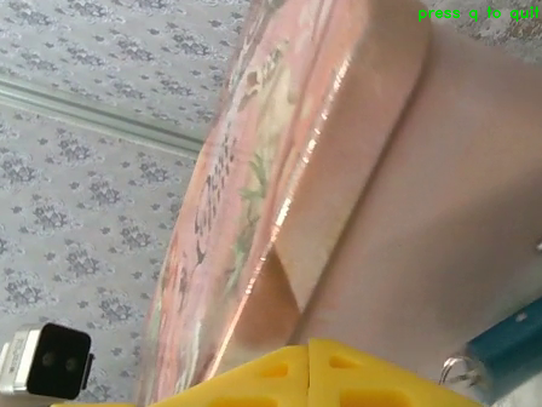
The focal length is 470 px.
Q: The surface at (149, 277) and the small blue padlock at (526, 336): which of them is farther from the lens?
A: The farther one is the surface at (149, 277).
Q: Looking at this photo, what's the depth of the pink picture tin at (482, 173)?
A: Roughly 96 mm.
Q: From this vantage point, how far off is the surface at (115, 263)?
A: About 759 mm.
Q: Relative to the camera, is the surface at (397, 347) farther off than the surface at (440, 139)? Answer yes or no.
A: Yes.
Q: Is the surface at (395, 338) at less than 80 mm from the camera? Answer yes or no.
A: No.
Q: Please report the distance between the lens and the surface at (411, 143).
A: Looks like 91 mm.
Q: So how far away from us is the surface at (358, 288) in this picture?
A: Around 107 mm.
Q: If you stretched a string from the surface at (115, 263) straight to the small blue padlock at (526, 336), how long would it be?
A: Looks like 717 mm.
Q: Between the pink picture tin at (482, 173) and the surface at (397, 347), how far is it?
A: Roughly 50 mm.
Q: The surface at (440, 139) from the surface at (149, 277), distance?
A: About 728 mm, straight-line.
